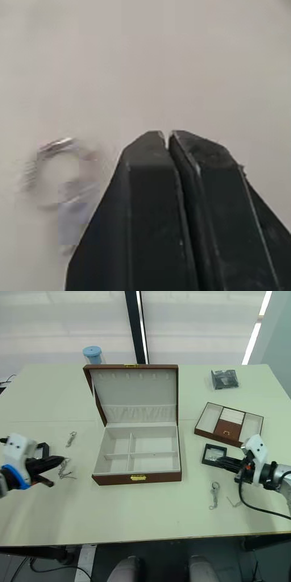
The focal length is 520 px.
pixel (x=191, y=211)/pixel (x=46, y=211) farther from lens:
pixel (x=46, y=211)
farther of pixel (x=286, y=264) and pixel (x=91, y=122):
pixel (x=91, y=122)
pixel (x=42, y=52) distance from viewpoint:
0.16 meters
